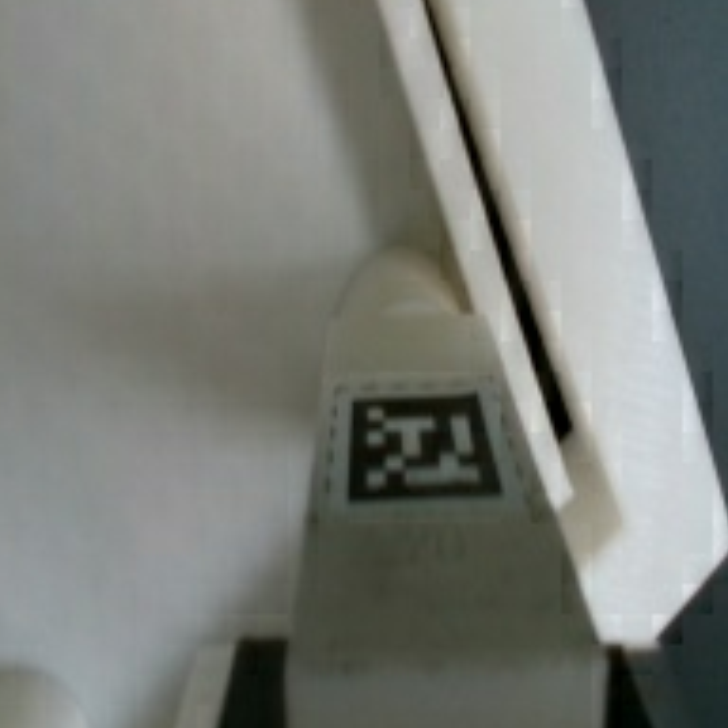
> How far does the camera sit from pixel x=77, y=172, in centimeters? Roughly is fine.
About 13 cm.
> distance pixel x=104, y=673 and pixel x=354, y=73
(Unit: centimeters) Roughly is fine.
About 10 cm.
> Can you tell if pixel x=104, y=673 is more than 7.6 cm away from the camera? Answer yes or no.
Yes.
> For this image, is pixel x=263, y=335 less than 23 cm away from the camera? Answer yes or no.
Yes.
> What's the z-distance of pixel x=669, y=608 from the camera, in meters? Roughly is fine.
0.13 m from the camera.
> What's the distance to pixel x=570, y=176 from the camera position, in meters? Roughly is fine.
Around 0.11 m.
